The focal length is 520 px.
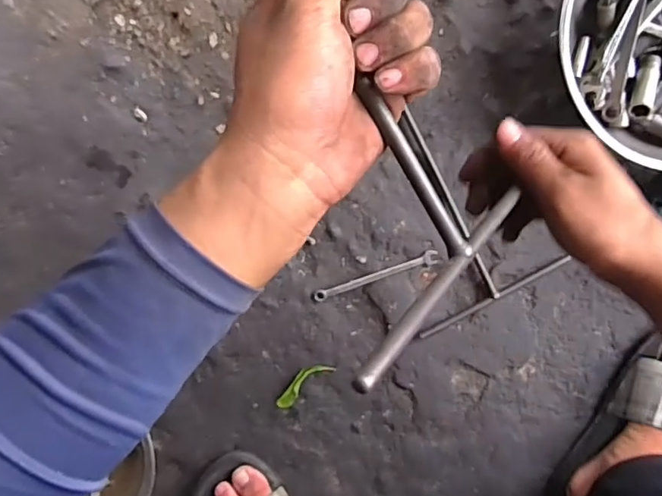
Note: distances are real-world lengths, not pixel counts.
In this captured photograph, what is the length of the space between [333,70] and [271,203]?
0.061 m

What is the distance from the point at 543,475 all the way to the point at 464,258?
498mm

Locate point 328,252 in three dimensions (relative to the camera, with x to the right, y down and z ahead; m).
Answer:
(-0.001, 0.006, 0.595)

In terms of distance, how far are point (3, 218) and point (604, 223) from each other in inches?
22.63

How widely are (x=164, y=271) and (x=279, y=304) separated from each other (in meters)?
0.377

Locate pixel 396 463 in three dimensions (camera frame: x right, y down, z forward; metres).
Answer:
(0.080, 0.257, 0.621)

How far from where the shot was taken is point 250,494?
0.574 metres

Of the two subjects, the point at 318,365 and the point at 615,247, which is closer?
the point at 615,247

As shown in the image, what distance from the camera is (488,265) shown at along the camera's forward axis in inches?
23.37

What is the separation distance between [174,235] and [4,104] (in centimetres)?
45.6

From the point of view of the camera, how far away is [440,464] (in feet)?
2.048

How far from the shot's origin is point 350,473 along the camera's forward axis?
0.612 meters

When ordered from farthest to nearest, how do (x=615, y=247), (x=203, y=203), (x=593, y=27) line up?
(x=593, y=27)
(x=615, y=247)
(x=203, y=203)

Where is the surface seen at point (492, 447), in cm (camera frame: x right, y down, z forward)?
(19.5, 24.0, 61.5)

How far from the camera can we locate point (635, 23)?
0.533 metres

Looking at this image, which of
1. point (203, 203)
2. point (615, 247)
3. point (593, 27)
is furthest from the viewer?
point (593, 27)

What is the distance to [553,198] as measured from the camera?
0.968ft

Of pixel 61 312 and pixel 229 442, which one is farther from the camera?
pixel 229 442

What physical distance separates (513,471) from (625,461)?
12.8 cm

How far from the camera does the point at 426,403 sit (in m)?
0.603

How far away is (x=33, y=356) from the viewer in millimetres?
242

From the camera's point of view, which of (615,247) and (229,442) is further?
(229,442)

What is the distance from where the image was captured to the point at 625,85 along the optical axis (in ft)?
1.826
